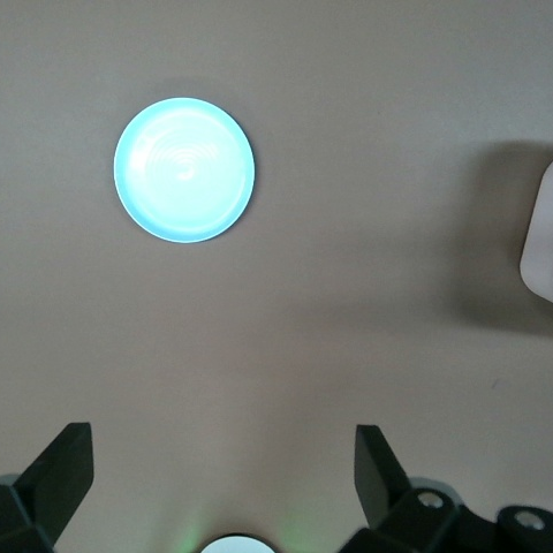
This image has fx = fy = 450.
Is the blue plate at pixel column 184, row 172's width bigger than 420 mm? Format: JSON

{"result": false}

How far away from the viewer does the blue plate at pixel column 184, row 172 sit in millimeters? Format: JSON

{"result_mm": 593}

